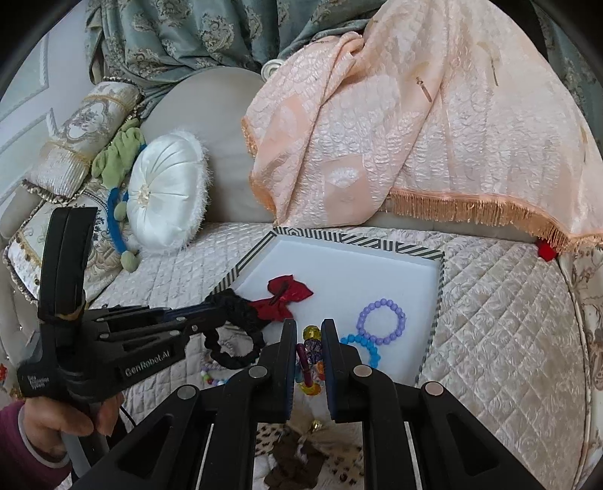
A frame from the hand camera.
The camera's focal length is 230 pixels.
Q: Is it the case that the surface at (181, 140) lies farther from the camera than the surface at (192, 290)?
A: Yes
Q: Is it the case that the surface at (313, 335) lies farther from the camera than the surface at (391, 133)?
A: No
Q: Is it the case that the surface at (247, 394) lies farther from the camera than the surface at (221, 290)?
A: No
Q: Along the viewing direction, how far away is the surface at (387, 105)? Don't use digits.
A: Three hundred twenty-nine millimetres
Q: What is the Euclidean distance between the surface at (313, 335) and the surface at (247, 394)? Don't use digits.
A: Sixty-five millimetres
Q: how far away is the surface at (221, 290) from the surface at (387, 105)
Don't use digits.
A: Four hundred fifty millimetres
Q: How far is the surface at (192, 290) away from the surface at (181, 140)? Don't use digits.
A: Four hundred thirty-four millimetres
